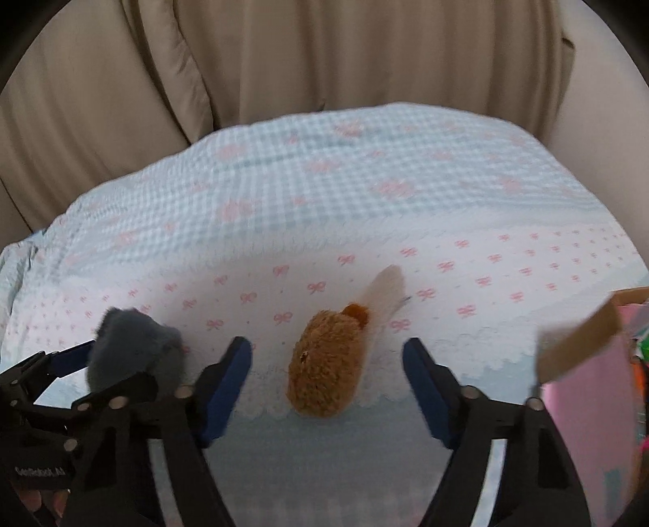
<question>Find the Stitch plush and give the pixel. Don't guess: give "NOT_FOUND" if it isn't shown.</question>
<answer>NOT_FOUND</answer>
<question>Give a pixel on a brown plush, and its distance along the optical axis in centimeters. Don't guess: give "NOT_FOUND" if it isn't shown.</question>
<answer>325,365, 13.1 cm</answer>
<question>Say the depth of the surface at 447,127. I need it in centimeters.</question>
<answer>36.4 cm</answer>
